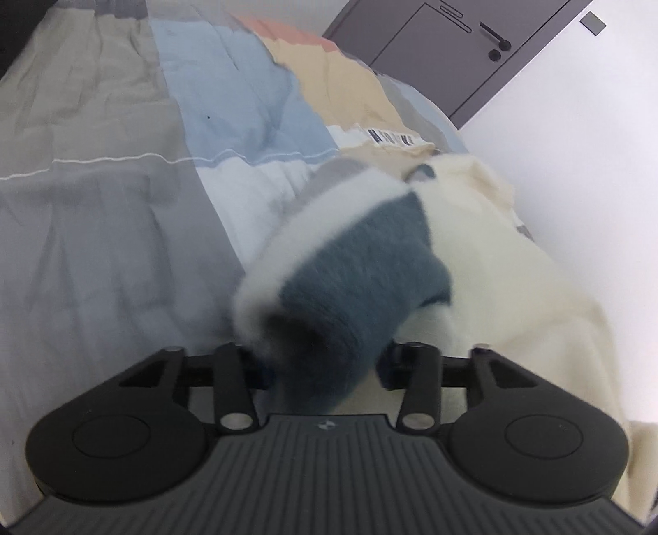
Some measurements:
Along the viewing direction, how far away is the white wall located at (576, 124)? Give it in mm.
It's 829 millimeters away.
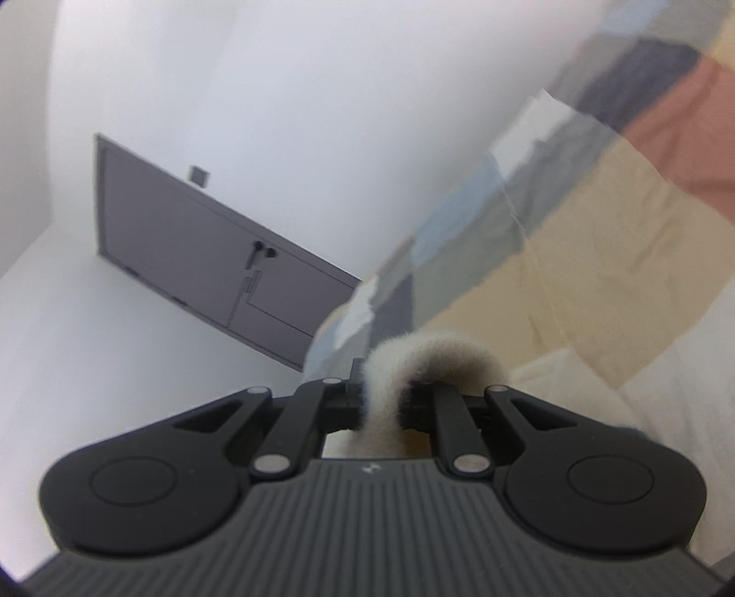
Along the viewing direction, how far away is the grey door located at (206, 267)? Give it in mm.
It's 1753 millimeters away.
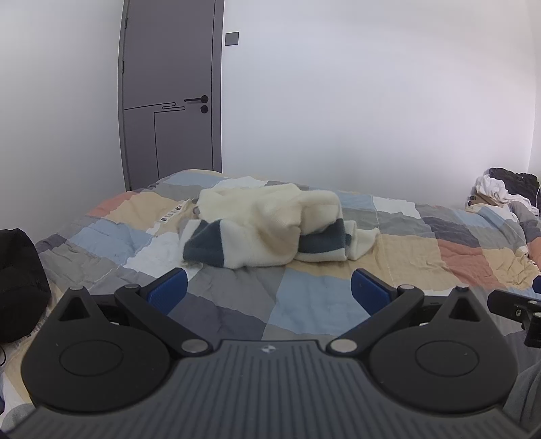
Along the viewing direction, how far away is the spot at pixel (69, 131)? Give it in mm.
It's 1323 millimeters away.
